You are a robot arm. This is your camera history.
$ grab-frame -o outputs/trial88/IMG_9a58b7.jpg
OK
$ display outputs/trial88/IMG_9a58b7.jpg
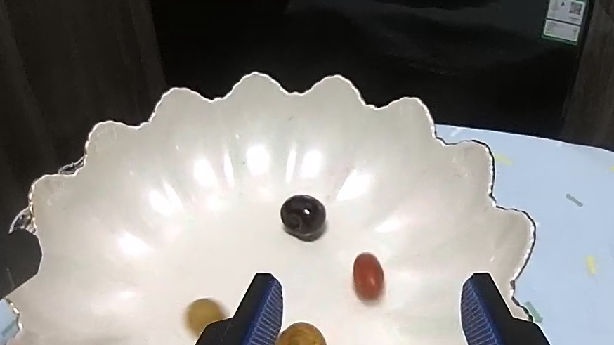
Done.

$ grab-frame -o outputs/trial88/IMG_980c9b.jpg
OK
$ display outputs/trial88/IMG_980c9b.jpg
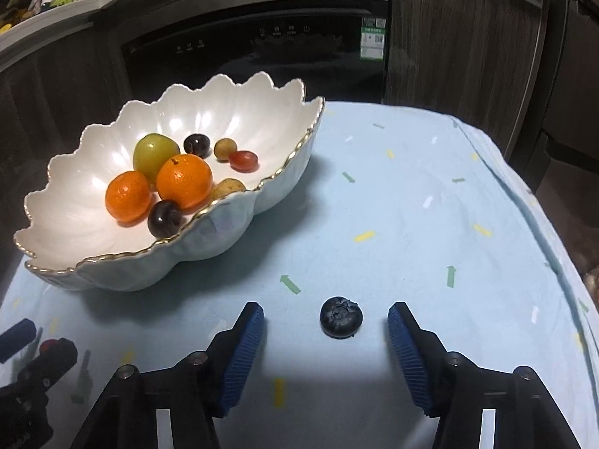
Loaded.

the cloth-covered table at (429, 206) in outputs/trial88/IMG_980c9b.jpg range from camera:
19.1 cm
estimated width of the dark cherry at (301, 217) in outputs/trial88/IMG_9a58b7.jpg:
2.8 cm
